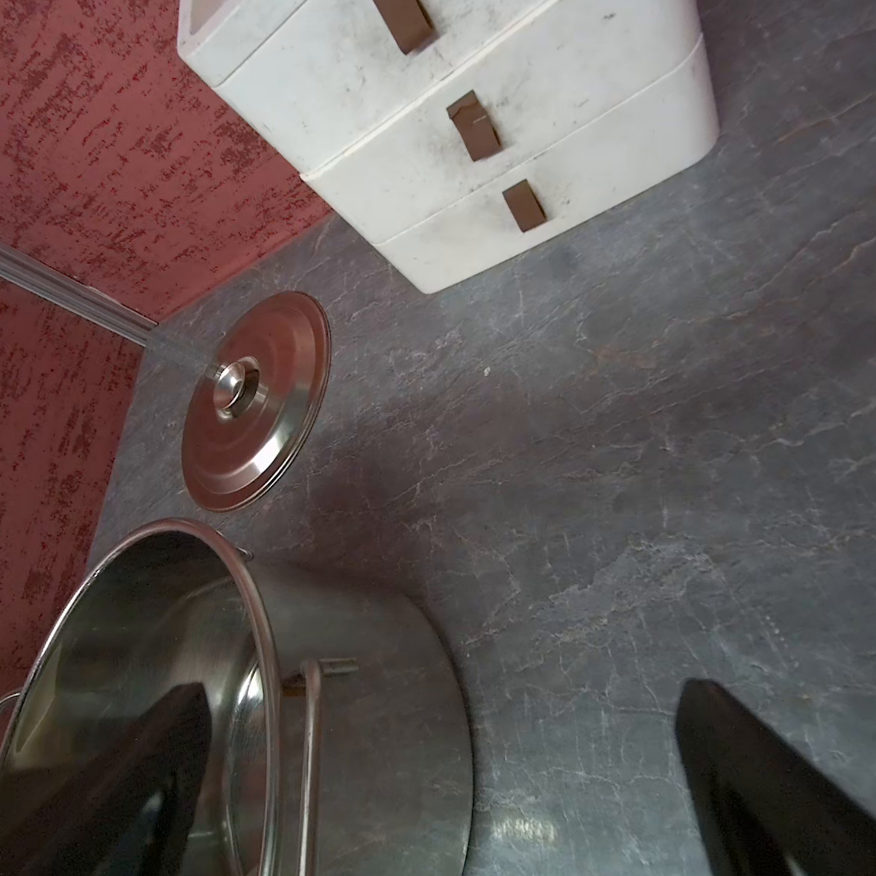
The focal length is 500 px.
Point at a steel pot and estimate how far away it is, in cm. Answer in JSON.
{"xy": [357, 758], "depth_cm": 24.0}
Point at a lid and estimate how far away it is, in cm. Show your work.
Position in the image: (258, 397)
Edges: (196, 502), (317, 302)
Size in pixels = sqrt((317 - 196)^2 + (502 - 302)^2) = 234 px
Actual size: about 26.0 cm
Depth = focal length * actual size / size in pixels = 500 * 26.0 / 234 = 55.6 cm
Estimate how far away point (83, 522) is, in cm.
76.9
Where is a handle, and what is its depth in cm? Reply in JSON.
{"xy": [342, 665], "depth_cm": 24.8}
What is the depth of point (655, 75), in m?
0.309
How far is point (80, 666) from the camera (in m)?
0.343
